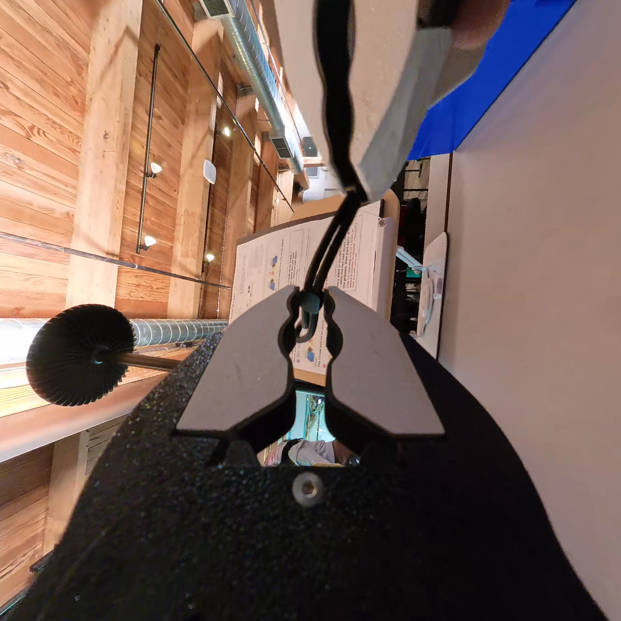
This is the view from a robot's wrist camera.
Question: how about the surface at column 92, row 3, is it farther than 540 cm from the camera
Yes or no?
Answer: no

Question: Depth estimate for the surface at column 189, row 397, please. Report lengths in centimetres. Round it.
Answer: Roughly 7 cm from the viewpoint.

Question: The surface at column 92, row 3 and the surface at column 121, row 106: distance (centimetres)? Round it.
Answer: The distance is about 99 cm.

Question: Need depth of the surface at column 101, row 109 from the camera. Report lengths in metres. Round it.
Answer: 2.34 m or so.

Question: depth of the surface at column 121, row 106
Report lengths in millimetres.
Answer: It's about 2328 mm away.

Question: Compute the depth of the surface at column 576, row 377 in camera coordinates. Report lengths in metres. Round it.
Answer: Estimated at 0.15 m.

